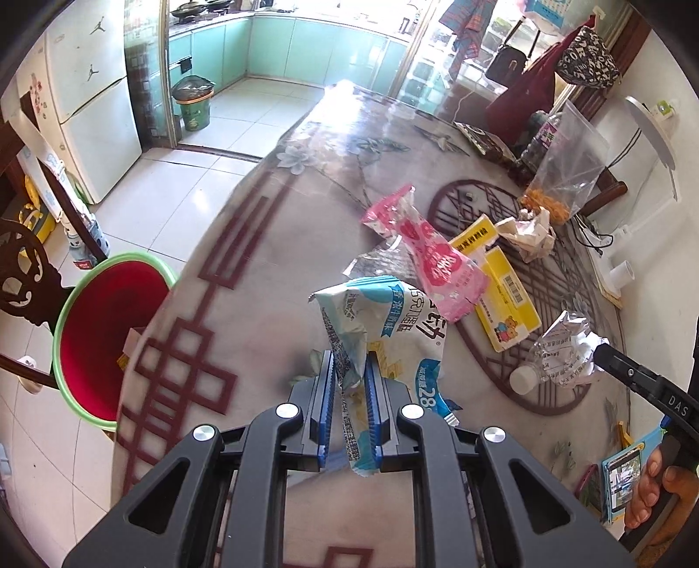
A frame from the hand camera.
Operator: Which has more distance from the camera: the blue-white wrapper @ 371,323 or the desk @ 245,315? Return JSON.
Robot: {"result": "desk"}
Operator: need distance the surface at 364,491 to the blue-white wrapper @ 371,323
In mm, please. Return JSON.
Robot: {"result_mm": 172}
Operator: How far is the surface at 324,178 from me, looking through this camera? In mm, please. Return JSON.
Robot: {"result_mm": 330}
Operator: Please give distance of the desk @ 245,315 from the surface at 317,522. In mm, please. Return JSON.
Robot: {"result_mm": 194}
Operator: If you measured from the camera, would the surface at 351,220 or the surface at 364,491 be closer? Return JSON.
Robot: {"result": "surface at 364,491"}
